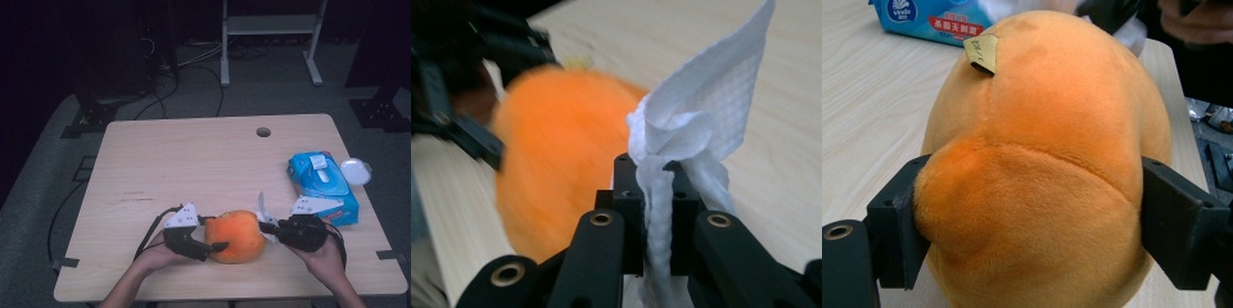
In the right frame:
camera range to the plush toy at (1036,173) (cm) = 6
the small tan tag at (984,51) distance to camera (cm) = 7
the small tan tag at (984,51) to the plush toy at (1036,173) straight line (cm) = 4
